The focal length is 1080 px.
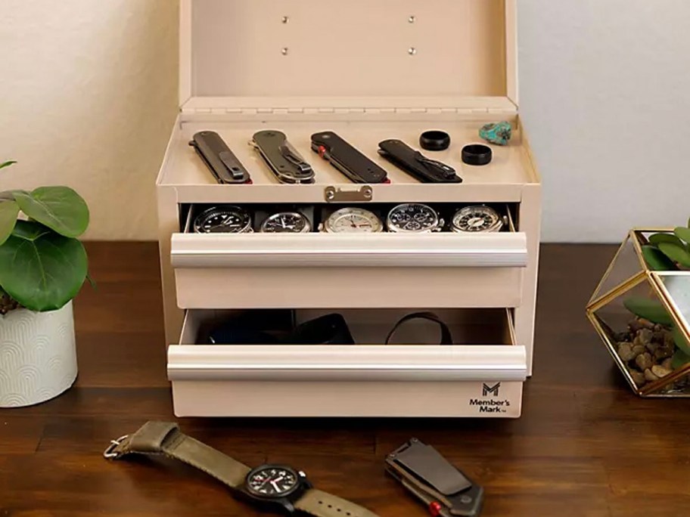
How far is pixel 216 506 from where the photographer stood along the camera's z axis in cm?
85

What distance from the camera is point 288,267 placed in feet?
3.02

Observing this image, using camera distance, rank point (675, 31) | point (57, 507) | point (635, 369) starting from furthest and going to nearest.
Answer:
point (675, 31)
point (635, 369)
point (57, 507)

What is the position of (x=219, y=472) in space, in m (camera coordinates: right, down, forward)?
(-0.10, 0.17, 0.87)

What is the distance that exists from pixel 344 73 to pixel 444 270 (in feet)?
1.01

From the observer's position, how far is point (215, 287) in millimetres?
929

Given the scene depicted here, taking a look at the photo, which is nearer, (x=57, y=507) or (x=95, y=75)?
(x=57, y=507)

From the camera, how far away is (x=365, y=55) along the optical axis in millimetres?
1138

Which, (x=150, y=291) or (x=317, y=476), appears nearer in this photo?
(x=317, y=476)

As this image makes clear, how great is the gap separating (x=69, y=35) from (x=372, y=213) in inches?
17.8

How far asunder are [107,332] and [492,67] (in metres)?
0.49

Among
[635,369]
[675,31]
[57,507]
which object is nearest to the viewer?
[57,507]

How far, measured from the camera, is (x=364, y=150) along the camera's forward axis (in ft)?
3.46

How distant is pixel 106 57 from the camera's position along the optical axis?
1213 mm

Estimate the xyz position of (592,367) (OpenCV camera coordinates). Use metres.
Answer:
(0.24, 0.10, 1.04)

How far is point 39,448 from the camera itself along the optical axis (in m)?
0.92

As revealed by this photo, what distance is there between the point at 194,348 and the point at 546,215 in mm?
553

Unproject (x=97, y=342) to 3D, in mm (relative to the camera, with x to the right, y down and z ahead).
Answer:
(-249, 85, 1082)

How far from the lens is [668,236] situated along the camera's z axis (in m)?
1.01

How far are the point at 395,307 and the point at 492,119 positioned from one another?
10.8 inches

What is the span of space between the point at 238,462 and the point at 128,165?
1.63 ft

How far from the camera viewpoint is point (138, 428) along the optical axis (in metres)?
0.94
